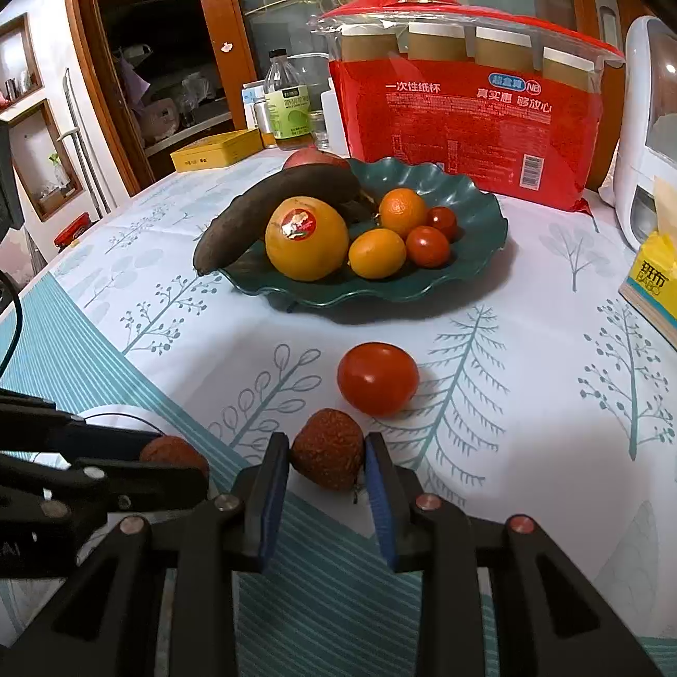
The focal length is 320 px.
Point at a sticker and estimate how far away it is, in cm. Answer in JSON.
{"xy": [299, 224], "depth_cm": 17.4}
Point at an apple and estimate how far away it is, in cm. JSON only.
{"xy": [305, 156], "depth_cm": 23.6}
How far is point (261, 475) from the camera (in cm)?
9.1
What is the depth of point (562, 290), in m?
0.179
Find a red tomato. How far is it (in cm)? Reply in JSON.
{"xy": [377, 377], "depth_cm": 13.1}
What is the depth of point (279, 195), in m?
0.193
